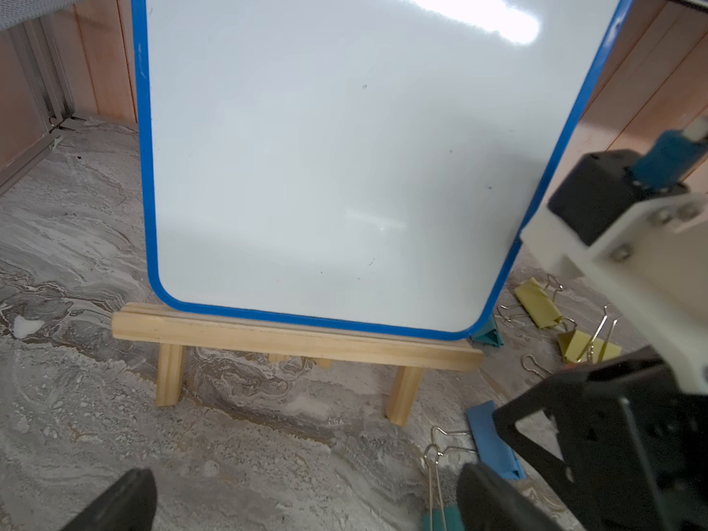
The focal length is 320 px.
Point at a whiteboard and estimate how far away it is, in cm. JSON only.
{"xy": [354, 134], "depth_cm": 15.6}
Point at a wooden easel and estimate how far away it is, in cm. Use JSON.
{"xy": [144, 322], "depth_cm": 17.6}
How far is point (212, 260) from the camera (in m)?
0.176
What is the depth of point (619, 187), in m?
0.116
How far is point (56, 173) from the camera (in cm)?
35.7
